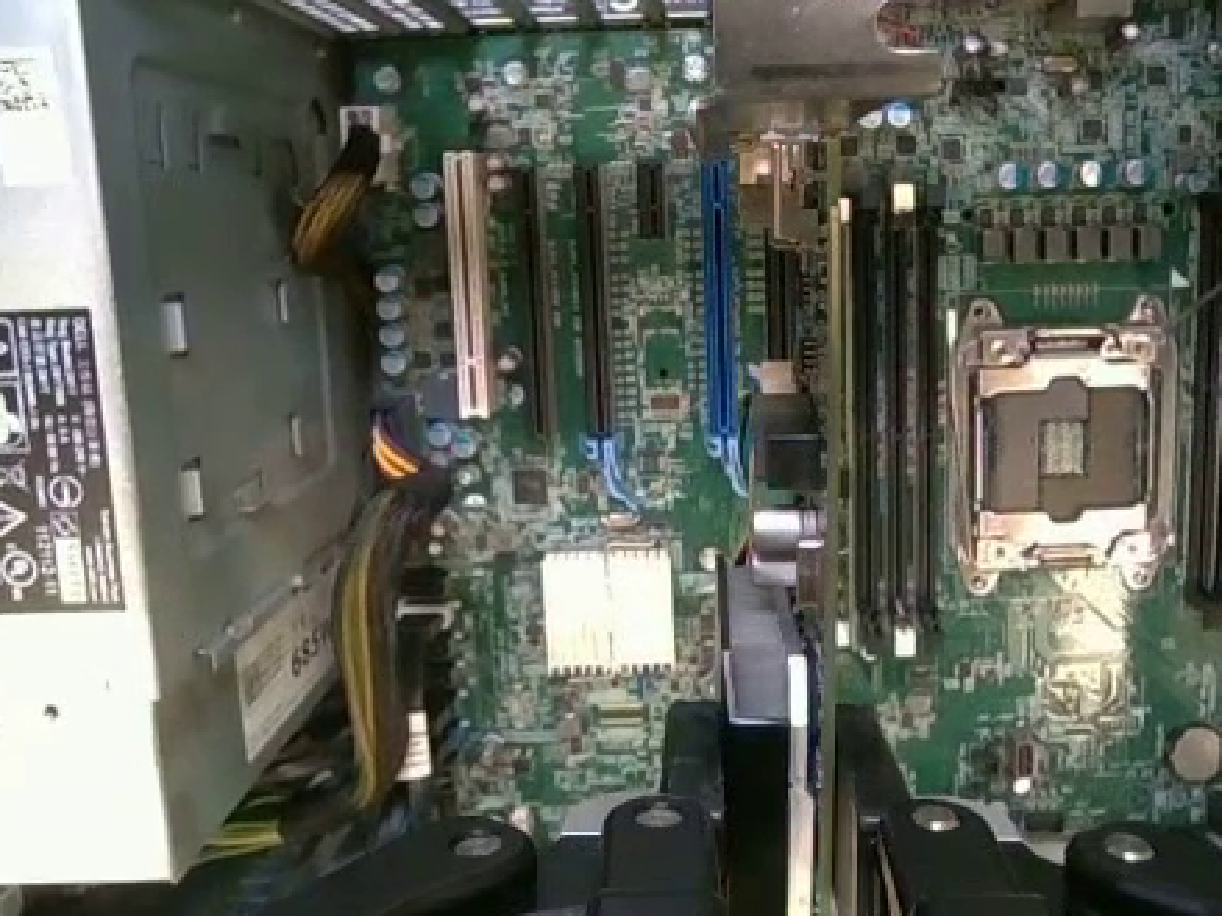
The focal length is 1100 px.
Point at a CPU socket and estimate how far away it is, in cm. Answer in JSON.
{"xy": [1061, 444], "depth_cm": 37.1}
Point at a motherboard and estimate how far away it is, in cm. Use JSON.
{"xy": [1073, 691], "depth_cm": 38.7}
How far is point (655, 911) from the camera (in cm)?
9.3
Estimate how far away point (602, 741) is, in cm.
39.3
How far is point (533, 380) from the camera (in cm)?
36.6
